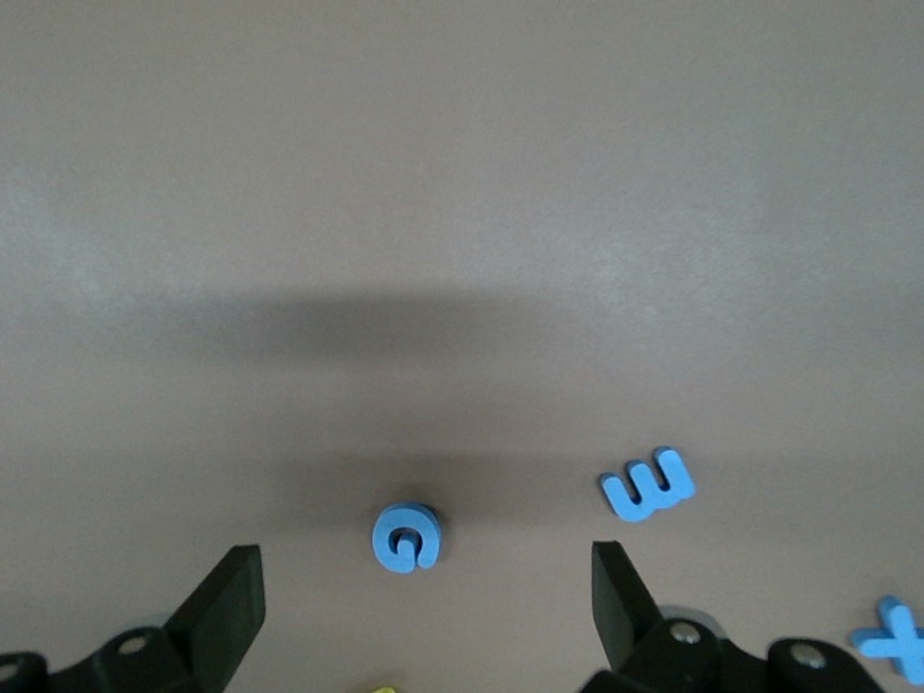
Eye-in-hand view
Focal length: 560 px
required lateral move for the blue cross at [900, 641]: right
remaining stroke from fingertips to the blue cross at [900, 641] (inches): 3
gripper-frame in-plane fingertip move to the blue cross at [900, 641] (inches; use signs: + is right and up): 8, -3
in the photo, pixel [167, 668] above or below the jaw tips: below
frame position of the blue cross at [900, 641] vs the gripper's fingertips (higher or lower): lower
